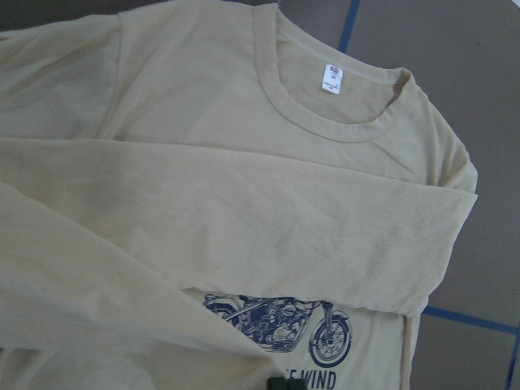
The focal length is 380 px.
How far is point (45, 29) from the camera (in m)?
0.258
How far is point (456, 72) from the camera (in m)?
0.443
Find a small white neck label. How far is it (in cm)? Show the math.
Pixel: (331, 84)
Endpoints: (330, 91), (334, 66)
Span in the image = sqrt((334 - 330)**2 + (91 - 66)**2) = 25 px
Physical span ~ 2.5 cm
Distance = focal length * physical span / span in the image = 380 * 2.5 / 25 = 38.0 cm
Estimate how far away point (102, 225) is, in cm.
27.4
